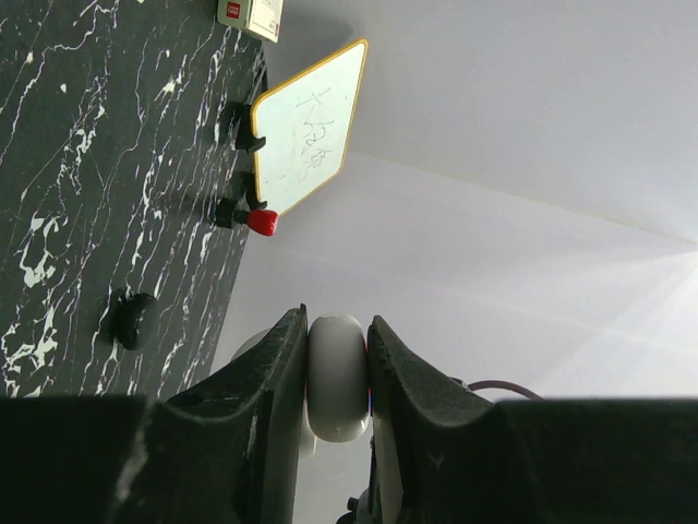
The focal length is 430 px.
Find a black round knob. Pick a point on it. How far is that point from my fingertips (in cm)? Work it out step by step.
Where the fingertips would meet: pixel (335, 319), depth ≈ 14.9 cm
Black round knob: pixel (136, 313), depth ≈ 34.8 cm
Ahead = object depth - fingertip depth = 34.8 - 14.9 = 19.9 cm
Right of the fingertips ≈ -16.5 cm
Down from the fingertips ≈ 2.1 cm
Straight-line distance = sqrt(ahead^2 + right^2 + down^2) = sqrt(19.9^2 + (-16.5)^2 + 2.1^2) = 25.9 cm
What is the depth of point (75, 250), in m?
0.270
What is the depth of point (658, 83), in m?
0.558
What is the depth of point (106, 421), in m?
0.033
